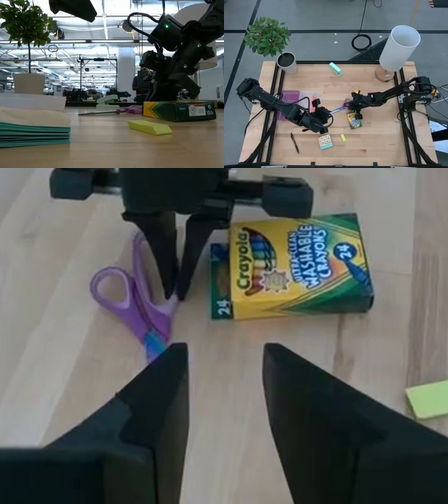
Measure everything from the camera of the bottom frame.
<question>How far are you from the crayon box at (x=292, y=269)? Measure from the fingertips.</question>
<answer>206 millimeters.</answer>
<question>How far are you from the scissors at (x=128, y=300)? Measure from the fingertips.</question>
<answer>234 millimeters.</answer>
